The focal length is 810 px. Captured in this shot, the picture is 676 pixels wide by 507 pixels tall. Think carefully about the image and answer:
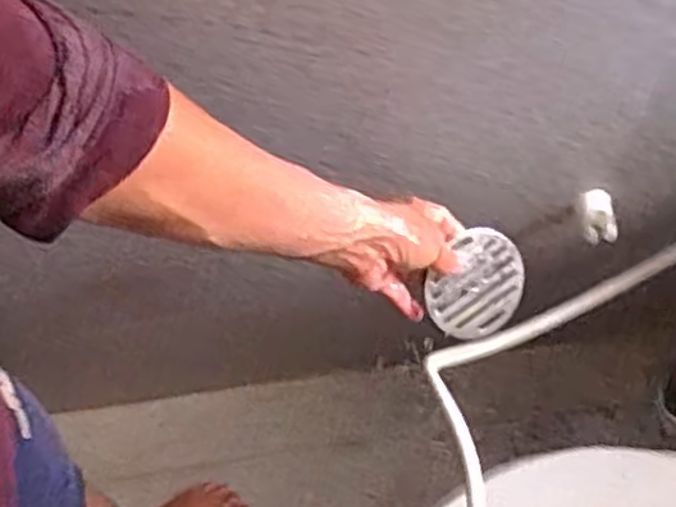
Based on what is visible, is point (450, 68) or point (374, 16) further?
point (450, 68)

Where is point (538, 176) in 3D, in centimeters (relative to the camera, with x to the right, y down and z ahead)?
(17.6, -6.8, 71.2)

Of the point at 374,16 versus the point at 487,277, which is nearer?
the point at 374,16

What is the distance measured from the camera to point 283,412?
1.17 meters

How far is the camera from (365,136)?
24.25 inches

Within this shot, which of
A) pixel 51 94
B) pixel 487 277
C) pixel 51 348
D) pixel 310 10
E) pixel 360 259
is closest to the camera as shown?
pixel 51 94

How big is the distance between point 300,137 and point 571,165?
25.7 centimetres

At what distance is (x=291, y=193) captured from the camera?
19.38 inches

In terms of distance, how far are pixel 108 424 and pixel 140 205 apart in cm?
82.2

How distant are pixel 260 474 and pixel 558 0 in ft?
2.73

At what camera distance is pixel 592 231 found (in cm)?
76.9

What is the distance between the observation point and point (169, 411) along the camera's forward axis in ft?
3.85

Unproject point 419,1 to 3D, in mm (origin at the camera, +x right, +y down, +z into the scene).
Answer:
(49, -152, 498)

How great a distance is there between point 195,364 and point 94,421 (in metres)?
0.17

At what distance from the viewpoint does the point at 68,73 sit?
1.168ft

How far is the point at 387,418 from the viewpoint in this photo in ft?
3.75

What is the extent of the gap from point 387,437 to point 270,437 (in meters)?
0.17

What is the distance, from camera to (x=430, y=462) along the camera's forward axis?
112.1 centimetres

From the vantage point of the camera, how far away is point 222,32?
1.641ft

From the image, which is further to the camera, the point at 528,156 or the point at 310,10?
the point at 528,156

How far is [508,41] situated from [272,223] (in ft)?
0.68

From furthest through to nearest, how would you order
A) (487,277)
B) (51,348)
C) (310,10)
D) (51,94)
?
(51,348) → (487,277) → (310,10) → (51,94)

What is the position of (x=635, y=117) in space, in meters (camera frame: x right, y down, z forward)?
(0.241, -0.110, 0.658)
